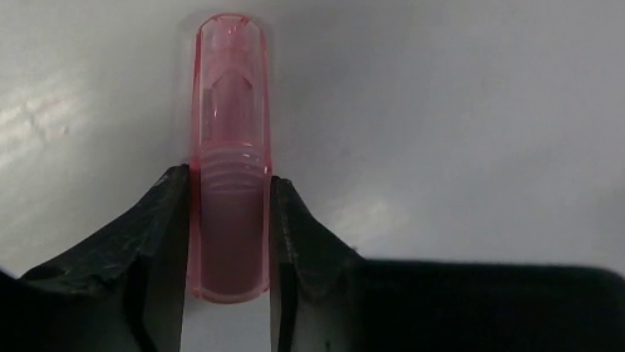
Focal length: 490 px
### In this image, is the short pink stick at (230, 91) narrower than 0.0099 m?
Nope

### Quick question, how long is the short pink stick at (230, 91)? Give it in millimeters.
Around 83 mm long.

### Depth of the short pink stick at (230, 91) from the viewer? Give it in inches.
5 in.

